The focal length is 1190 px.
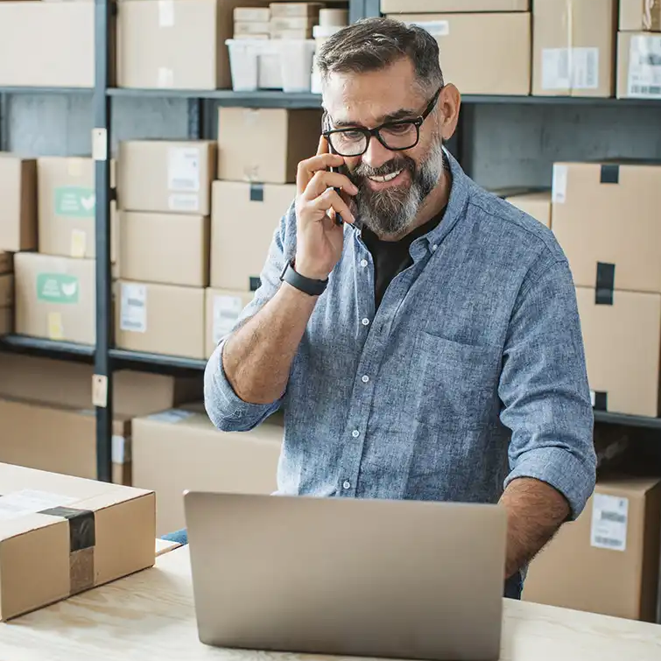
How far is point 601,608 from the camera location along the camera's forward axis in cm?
288

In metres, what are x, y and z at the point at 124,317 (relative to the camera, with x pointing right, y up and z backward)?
(-0.60, 0.04, -3.48)

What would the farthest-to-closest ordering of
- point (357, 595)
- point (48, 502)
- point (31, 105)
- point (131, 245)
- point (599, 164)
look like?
point (31, 105) > point (131, 245) > point (599, 164) > point (48, 502) > point (357, 595)

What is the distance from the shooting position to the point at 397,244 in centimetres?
193

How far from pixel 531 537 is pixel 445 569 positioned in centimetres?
42

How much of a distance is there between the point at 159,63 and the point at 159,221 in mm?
439

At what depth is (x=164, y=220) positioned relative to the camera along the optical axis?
3350 mm

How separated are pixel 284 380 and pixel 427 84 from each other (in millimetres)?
507

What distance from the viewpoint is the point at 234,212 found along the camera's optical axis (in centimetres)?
324

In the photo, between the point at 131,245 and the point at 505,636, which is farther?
the point at 131,245

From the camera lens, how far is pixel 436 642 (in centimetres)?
135

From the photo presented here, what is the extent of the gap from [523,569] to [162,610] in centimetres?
54

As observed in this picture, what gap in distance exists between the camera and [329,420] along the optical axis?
1.89m

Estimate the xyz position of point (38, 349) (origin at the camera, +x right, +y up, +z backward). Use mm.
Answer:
(-988, -65, -4024)

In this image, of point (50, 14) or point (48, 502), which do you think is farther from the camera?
point (50, 14)

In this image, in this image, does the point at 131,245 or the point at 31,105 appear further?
the point at 31,105

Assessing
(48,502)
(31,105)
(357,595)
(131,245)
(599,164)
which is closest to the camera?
(357,595)

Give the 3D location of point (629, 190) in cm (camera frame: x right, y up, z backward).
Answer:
(69, 32, -274)

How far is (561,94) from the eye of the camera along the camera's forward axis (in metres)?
2.80

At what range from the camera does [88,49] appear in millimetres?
3404

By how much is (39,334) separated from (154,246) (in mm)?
519

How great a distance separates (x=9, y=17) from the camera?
351 centimetres

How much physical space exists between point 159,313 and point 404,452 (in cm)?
169
